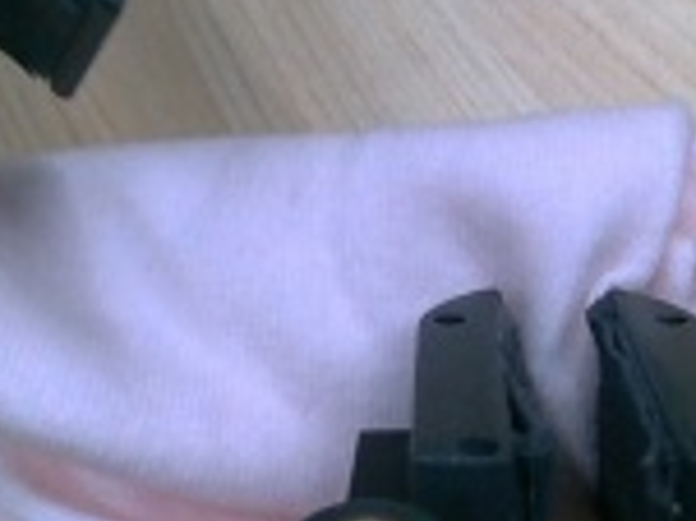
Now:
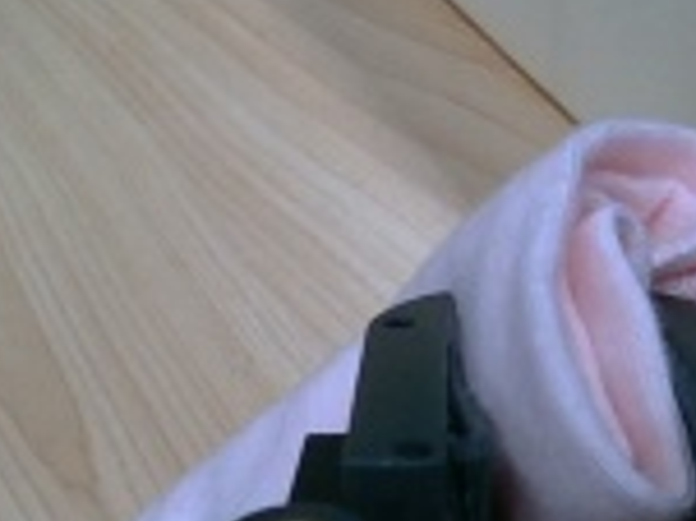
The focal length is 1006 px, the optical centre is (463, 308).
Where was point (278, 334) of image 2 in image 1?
hidden
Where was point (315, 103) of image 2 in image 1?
out of view
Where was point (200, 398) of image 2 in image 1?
hidden
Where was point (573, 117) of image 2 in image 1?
out of view
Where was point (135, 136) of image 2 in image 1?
out of view
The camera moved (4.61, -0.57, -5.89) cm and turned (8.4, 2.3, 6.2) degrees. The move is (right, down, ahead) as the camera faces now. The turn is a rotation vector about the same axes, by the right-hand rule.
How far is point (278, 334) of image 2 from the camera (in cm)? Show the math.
Match in image 1: hidden, so can't triangulate
Depth ~ 20.9 cm
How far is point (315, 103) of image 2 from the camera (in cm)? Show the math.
Match in image 1: out of view, so can't triangulate
Depth ~ 25.4 cm
